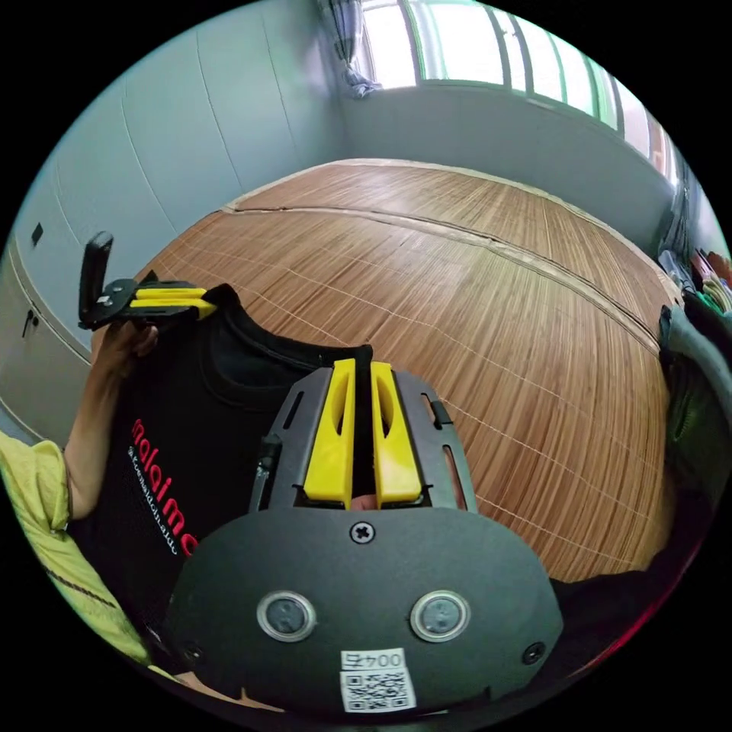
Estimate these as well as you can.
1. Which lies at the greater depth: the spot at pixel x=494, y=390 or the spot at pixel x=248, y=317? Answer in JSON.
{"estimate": "spot at pixel x=248, y=317"}
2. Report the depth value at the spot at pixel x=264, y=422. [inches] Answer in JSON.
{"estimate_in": 7.6}
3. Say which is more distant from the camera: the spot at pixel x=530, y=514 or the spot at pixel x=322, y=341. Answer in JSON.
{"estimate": "spot at pixel x=322, y=341"}
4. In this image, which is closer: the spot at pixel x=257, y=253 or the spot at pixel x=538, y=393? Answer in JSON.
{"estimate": "spot at pixel x=538, y=393"}
